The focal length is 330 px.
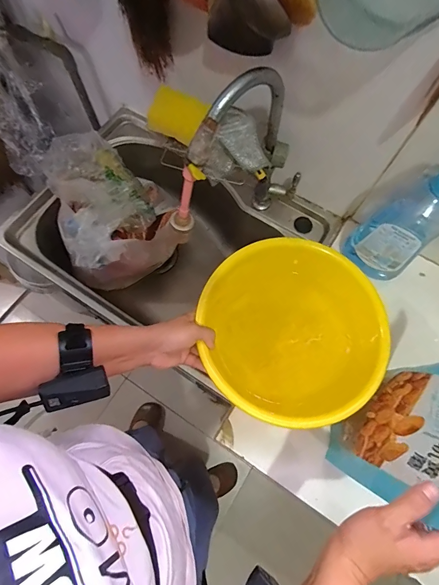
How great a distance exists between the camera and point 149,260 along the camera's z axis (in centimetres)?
72.7

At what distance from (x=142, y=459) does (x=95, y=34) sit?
77.7 cm

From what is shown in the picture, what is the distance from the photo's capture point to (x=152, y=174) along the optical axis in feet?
2.981

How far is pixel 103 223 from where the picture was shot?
60.4 cm

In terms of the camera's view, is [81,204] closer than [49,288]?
Yes

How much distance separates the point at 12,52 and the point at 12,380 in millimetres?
759

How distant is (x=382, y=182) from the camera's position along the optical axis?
54.8cm

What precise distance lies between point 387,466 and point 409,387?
0.365 feet

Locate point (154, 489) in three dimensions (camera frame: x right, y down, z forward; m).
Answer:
(-0.078, 0.234, 0.390)

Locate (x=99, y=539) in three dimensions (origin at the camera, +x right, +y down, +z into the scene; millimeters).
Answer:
(-91, 188, 250)

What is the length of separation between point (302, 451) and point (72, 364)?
1.226 feet

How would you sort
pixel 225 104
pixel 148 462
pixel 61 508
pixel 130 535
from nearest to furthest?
pixel 61 508
pixel 130 535
pixel 225 104
pixel 148 462

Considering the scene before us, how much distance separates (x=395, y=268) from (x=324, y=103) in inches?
11.48

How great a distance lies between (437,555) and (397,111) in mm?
504

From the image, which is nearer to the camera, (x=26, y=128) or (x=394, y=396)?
(x=394, y=396)

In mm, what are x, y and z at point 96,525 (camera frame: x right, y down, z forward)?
(-96, 182, 256)

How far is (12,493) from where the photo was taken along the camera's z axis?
0.224m

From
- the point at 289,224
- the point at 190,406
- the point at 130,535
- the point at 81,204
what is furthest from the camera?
the point at 190,406

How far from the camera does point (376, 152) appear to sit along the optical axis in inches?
20.27

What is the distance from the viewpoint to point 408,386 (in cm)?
44.7

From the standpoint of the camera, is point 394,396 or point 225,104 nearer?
point 225,104

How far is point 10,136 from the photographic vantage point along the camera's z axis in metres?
0.805

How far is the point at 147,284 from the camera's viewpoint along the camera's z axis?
0.840m
